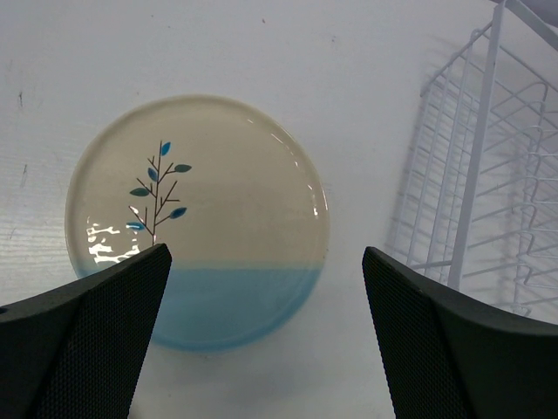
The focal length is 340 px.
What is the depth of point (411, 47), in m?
0.418
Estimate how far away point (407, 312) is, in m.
0.099
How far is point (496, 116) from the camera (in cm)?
45.5
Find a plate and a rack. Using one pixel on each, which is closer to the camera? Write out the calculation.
Plate: pixel (200, 175), depth ≈ 28.2 cm
Rack: pixel (504, 189), depth ≈ 43.3 cm
Compare the depths: 28.2 < 43.3
Closer to the camera: plate
